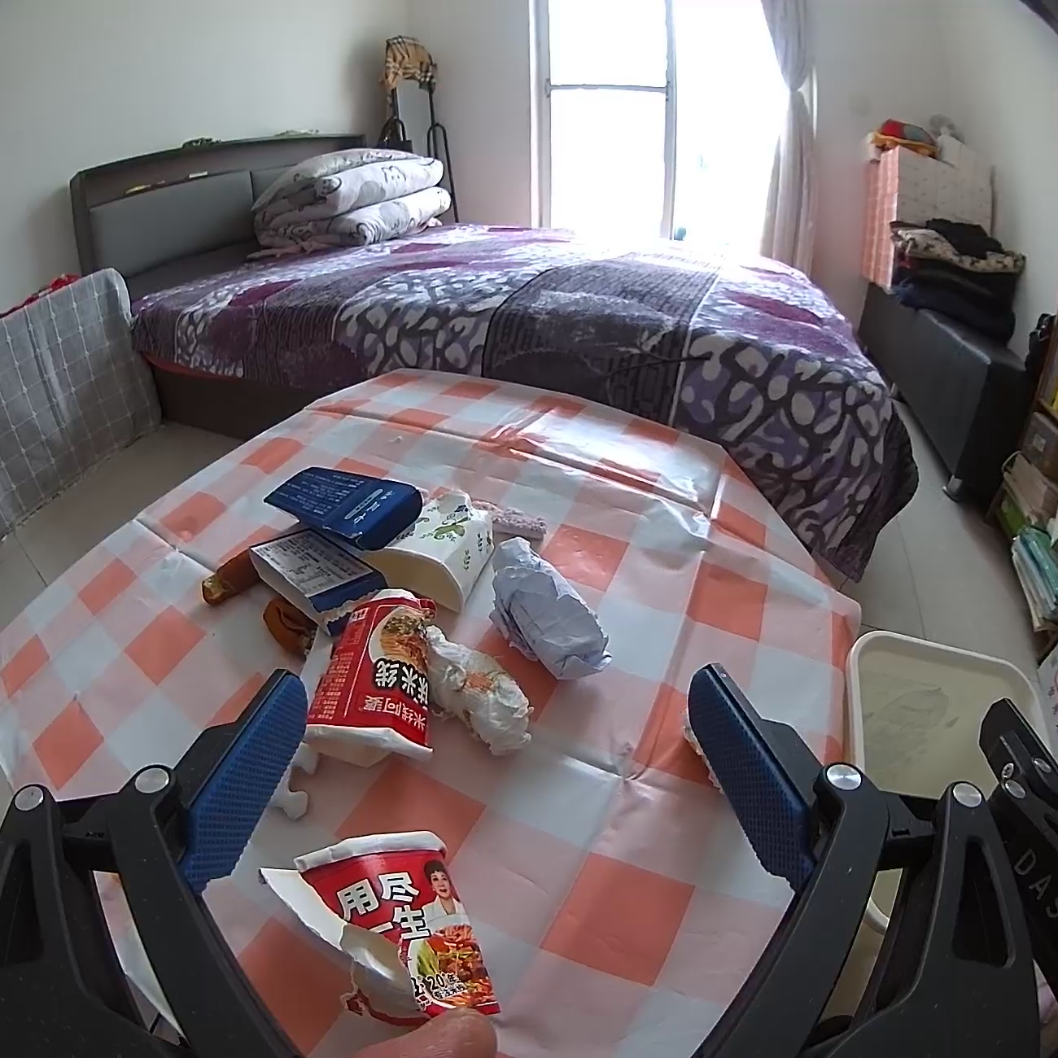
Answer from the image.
From the crumpled white wrapper at (480, 692) to the red noodle cup at (378, 676) it is 0.052 metres.
From the torn red cup at (411, 929) to the white paper cup at (448, 546) it is 0.225 metres.
From the grey-blue paper wad at (549, 611) to the orange-checked table at (614, 888) it is 0.150 metres.
To fit around the crumpled white wrapper at (480, 692), the fingers should spread 0.037 metres.
